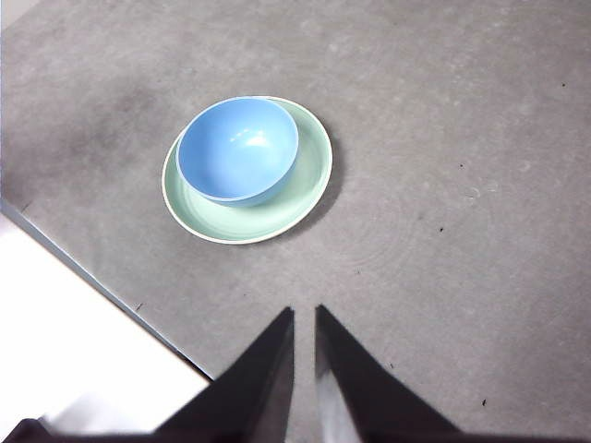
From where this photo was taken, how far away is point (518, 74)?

503 mm

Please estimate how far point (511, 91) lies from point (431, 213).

188 mm

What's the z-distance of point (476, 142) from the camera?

470 mm

